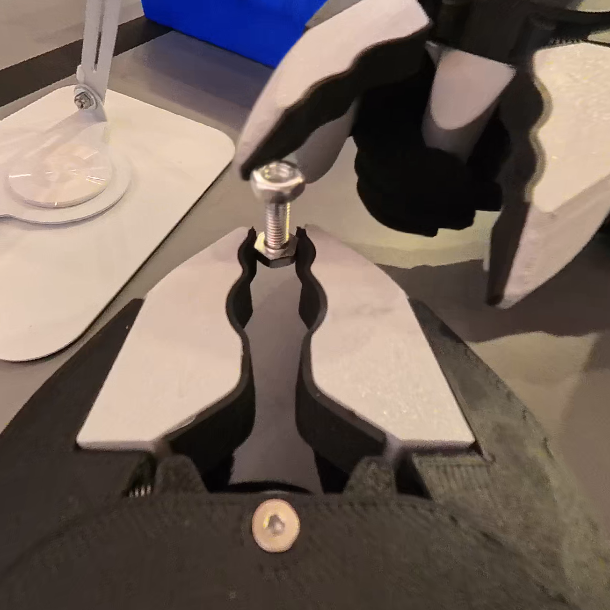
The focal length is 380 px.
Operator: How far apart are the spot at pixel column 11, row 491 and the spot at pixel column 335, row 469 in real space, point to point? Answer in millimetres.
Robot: 149 mm
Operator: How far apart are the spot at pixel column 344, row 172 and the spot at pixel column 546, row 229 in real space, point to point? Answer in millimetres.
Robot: 243 mm
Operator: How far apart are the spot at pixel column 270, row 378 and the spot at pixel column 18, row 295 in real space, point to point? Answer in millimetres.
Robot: 142 mm
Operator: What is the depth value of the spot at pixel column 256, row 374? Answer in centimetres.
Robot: 20.2 cm
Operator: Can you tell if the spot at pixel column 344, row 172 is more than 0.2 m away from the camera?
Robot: yes
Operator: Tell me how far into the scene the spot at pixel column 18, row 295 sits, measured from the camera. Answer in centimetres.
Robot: 19.3 cm
